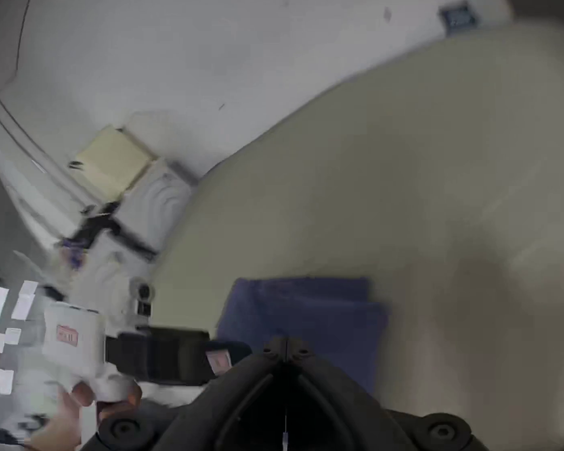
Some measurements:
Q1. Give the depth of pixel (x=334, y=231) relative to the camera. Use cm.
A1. 30.8 cm

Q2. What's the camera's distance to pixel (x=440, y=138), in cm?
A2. 25.3 cm

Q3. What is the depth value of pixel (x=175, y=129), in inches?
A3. 53.7 in

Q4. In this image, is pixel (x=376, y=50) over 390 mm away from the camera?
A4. yes

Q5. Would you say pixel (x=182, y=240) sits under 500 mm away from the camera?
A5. no

